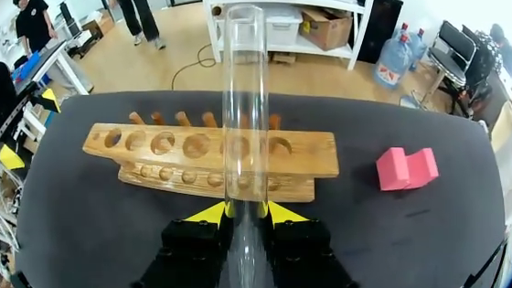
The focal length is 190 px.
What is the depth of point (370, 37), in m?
1.277
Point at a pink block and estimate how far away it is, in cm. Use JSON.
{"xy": [393, 167], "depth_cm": 17.2}
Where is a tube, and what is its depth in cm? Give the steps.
Position in the image: (244, 117)
Endpoints: (224, 167), (267, 166)
Size in pixels = √((267 - 224)² + (167 - 166)²) = 43 px
Actual size ≈ 2.1 cm
Depth = focal length · actual size / size in pixels = 190 · 2.1 / 43 = 9.3 cm
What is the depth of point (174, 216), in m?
0.191
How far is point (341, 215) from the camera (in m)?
0.183
